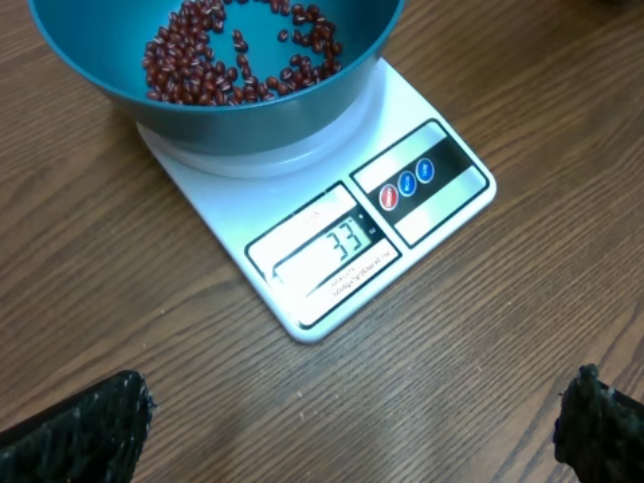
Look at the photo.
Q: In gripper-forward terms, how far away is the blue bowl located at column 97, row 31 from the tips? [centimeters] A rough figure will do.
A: 17 cm
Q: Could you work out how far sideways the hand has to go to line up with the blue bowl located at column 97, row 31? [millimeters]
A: 131 mm to the left
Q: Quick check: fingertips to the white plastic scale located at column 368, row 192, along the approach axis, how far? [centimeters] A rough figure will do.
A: 17 cm
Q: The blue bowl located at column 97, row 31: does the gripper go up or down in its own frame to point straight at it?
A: up
